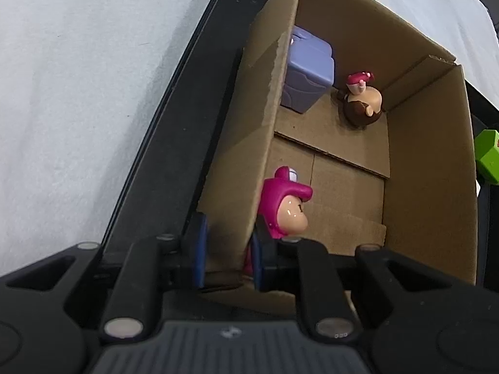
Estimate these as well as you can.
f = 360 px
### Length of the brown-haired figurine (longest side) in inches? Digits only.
1.6

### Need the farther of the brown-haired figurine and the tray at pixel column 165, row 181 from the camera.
brown-haired figurine

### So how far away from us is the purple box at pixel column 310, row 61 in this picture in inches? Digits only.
9.1

